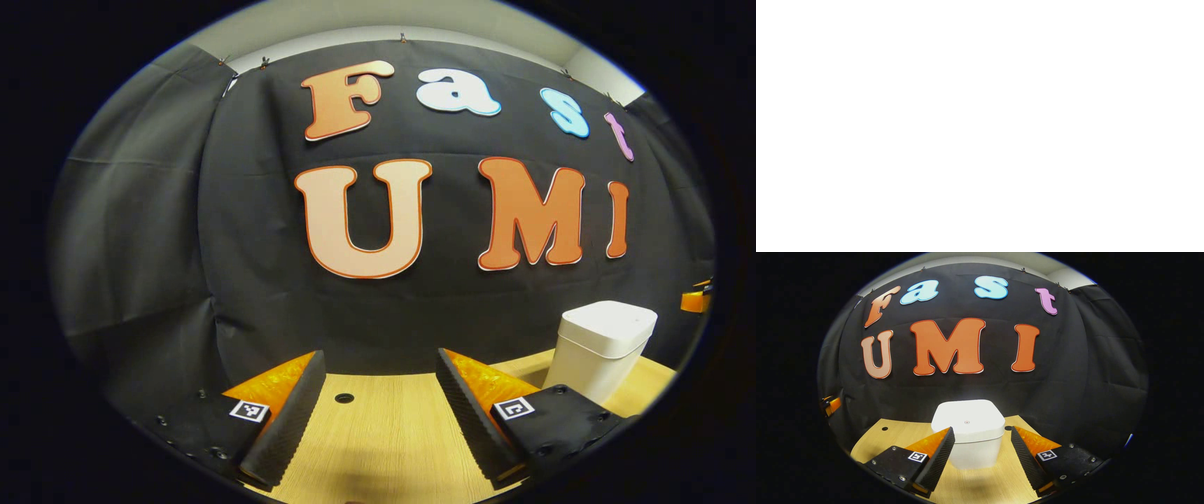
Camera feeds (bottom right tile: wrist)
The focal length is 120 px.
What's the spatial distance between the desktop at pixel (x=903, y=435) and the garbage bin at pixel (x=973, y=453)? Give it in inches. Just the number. 19.7
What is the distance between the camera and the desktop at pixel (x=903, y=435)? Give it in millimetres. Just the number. 463
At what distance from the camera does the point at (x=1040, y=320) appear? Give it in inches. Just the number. 19.8
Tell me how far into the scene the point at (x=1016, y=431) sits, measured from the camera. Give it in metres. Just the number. 0.125
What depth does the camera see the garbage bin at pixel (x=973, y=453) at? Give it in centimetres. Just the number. 24.9
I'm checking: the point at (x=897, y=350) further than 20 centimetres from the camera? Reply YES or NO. YES
